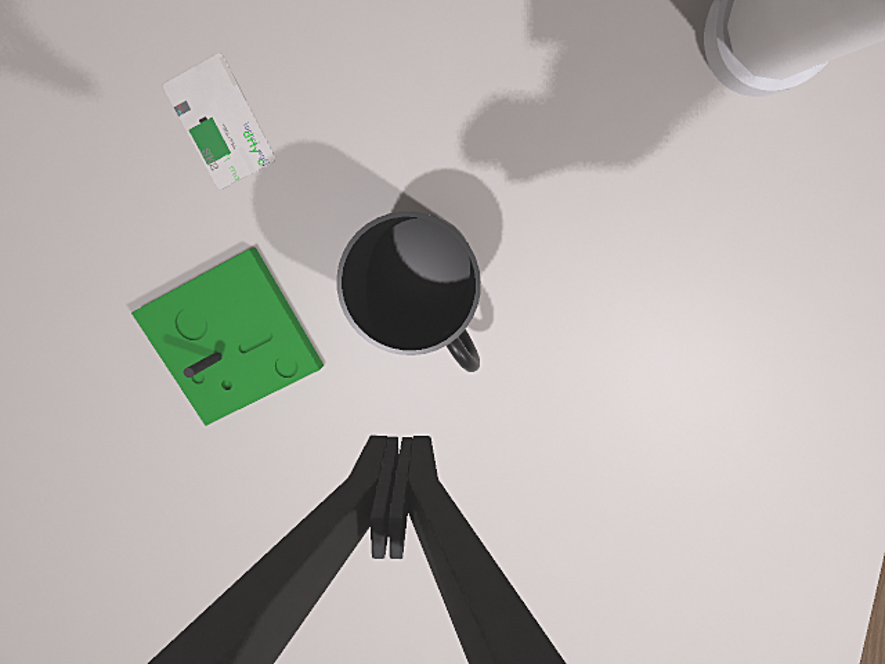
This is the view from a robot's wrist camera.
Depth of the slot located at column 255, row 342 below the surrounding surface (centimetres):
0.4 centimetres
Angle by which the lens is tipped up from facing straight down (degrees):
13°
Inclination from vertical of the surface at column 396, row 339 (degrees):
0°
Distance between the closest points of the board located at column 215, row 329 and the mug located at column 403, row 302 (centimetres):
7.3 centimetres
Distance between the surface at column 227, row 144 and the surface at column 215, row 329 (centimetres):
15.0 centimetres
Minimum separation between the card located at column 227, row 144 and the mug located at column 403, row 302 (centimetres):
10.1 centimetres
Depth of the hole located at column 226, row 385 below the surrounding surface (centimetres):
0.5 centimetres
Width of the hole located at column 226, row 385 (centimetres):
0.9 centimetres
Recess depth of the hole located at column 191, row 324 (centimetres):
0.3 centimetres
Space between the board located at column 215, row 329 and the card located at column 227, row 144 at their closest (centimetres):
5.2 centimetres
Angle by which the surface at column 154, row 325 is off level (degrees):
0°
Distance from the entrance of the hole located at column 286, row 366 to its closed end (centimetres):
0.3 centimetres
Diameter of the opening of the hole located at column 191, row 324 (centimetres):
2.8 centimetres
